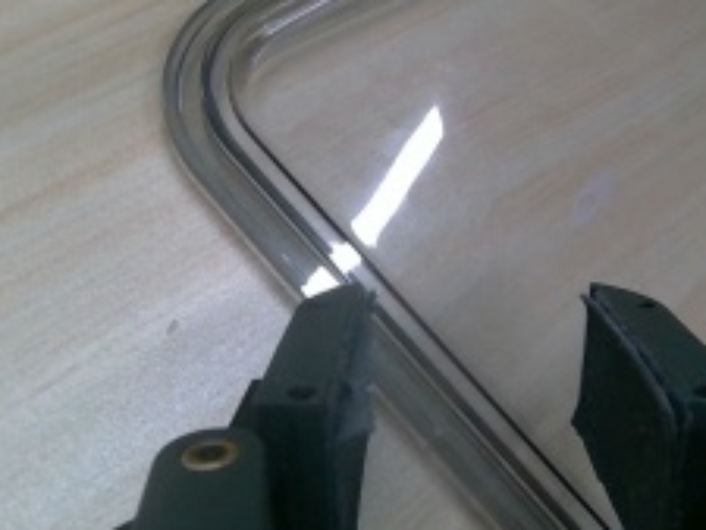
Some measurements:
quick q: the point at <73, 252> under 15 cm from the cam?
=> yes
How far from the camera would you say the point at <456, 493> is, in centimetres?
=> 10.9 cm
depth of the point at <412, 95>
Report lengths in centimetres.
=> 14.5 cm
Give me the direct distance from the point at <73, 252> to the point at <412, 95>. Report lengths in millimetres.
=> 73 mm
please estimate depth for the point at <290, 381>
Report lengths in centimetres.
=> 7.2 cm
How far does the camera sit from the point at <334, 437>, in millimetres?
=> 70 mm
